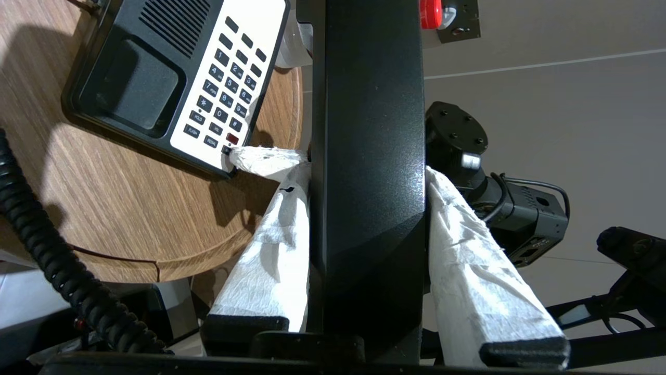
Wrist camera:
Query: Range to the surface at 600,190? (in cm) Write numbers in words.
Result: eighty centimetres
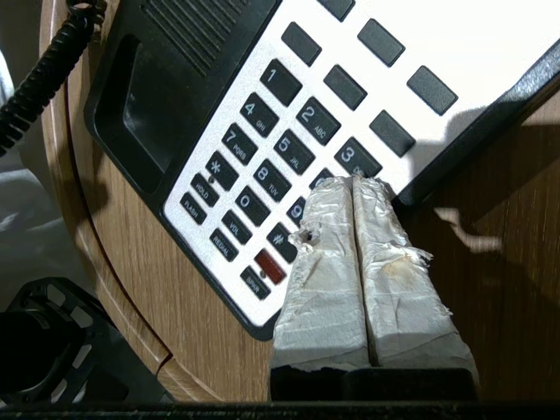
Query: Range to the keys at 273,182? (in cm) Write numbers in words.
Result: sixteen centimetres
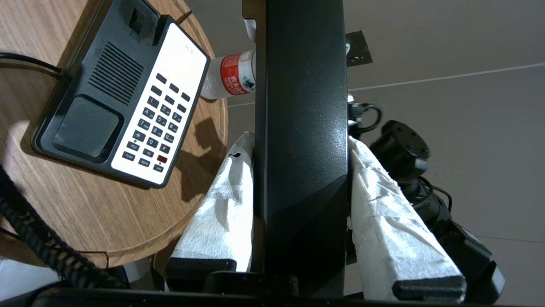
Query: Range to the handset at 302,106? (in cm) Write numbers in words.
Result: ten centimetres
